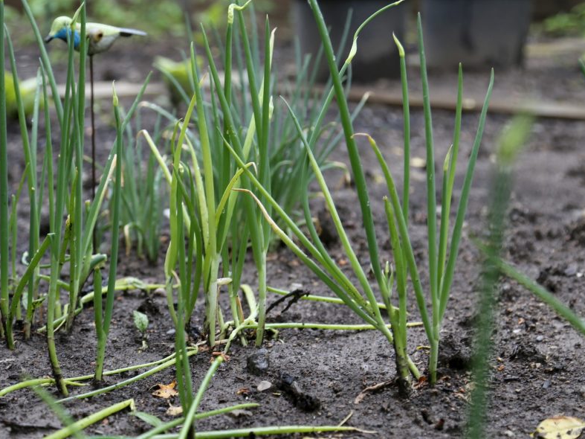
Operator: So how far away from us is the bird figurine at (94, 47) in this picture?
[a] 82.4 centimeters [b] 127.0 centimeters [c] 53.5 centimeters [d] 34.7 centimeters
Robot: [b]
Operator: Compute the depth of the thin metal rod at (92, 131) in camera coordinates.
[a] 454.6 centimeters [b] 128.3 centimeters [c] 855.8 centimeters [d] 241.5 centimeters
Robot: [b]
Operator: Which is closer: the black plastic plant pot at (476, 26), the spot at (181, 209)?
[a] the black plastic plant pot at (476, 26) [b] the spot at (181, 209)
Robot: [b]
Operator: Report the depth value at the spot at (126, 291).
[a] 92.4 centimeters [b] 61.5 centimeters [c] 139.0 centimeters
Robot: [c]
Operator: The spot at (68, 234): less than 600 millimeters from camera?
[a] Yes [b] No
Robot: [b]
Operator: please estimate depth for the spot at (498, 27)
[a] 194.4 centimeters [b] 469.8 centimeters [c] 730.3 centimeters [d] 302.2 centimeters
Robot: [d]
